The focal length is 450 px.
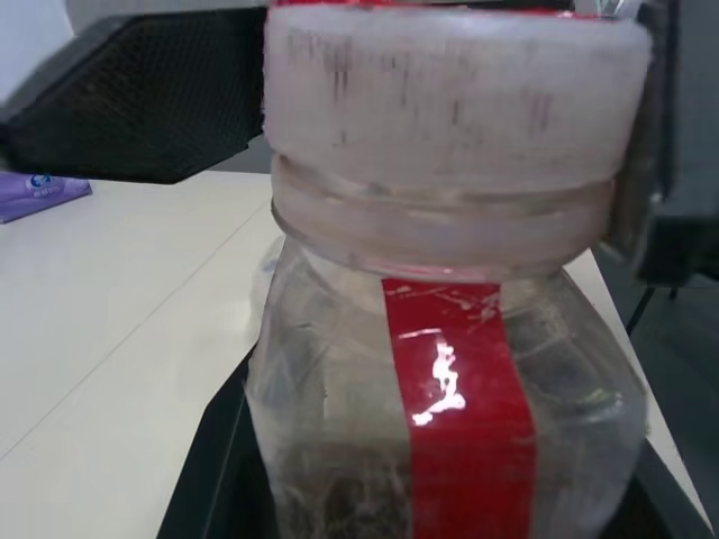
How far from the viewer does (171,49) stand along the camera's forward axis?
0.060 meters

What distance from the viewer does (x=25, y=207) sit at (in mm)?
608

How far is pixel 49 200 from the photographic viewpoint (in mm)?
632

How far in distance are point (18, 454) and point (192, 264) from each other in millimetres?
233

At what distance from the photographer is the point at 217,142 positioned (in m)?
0.071

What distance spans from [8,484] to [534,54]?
33.8 centimetres

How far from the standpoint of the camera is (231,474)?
0.058 m

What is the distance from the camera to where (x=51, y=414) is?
297 millimetres

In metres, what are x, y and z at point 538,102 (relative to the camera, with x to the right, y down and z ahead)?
(0.021, -0.020, 0.053)

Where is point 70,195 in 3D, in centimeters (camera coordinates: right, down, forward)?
(-43.2, -10.5, 65.2)

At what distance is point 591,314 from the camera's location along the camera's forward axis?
2.68 inches

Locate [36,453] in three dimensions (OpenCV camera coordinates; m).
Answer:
(-0.202, 0.116, 0.272)

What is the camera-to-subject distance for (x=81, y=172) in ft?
0.192

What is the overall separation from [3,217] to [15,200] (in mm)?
27

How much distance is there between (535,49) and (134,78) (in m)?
0.051

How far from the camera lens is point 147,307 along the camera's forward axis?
0.404 meters

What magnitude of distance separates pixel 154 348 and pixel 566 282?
0.351 metres

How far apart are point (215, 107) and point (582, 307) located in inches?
2.51
